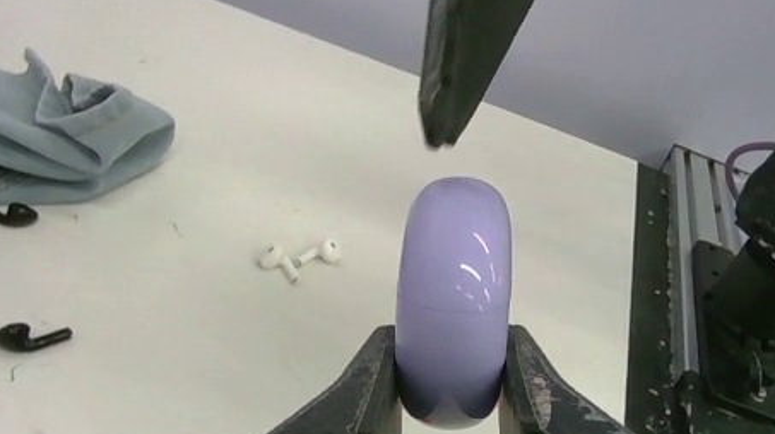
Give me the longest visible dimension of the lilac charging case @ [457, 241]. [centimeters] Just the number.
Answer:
4.5
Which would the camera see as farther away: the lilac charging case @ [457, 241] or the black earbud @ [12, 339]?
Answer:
black earbud
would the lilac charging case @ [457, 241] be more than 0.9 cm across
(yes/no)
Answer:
Yes
